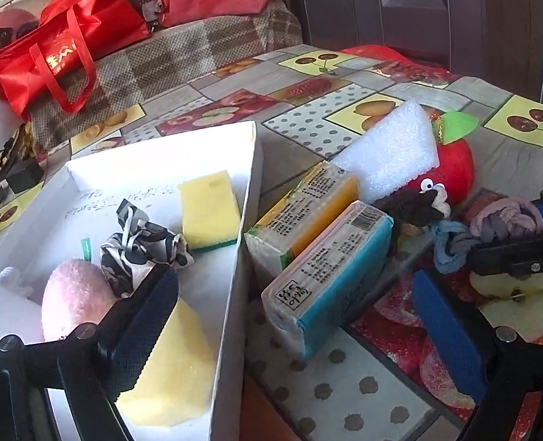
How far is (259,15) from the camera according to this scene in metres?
0.629

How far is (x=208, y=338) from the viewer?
0.540 ft

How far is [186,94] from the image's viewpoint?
0.527 meters

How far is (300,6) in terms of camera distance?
69.8 centimetres

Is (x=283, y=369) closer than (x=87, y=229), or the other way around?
(x=283, y=369)

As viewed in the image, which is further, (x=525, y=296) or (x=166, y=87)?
(x=166, y=87)

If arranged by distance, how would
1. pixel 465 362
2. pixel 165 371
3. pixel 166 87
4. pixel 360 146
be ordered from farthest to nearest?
pixel 166 87
pixel 360 146
pixel 165 371
pixel 465 362

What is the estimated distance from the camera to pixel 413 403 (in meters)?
0.116

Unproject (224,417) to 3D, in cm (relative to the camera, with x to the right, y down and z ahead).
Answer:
(-2.1, 8.1, 10.8)

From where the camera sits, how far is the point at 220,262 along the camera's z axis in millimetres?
207

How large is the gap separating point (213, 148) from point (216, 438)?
25.1 cm

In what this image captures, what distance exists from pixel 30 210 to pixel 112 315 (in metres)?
0.276

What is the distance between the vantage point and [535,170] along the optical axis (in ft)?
0.652

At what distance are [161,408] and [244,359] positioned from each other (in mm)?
54

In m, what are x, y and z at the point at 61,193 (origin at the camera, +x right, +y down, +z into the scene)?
(-0.249, -0.024, 0.305)

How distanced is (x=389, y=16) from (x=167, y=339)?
34.72 inches

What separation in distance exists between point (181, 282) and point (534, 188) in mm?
283

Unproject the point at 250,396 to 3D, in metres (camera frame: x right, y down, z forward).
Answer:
(-0.012, 0.089, 0.138)

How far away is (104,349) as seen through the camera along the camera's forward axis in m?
0.070

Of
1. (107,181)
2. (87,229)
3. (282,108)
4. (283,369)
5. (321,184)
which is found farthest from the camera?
(282,108)

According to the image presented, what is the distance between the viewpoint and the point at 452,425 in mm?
101

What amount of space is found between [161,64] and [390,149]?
2.134ft

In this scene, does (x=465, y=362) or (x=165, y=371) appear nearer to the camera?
(x=465, y=362)
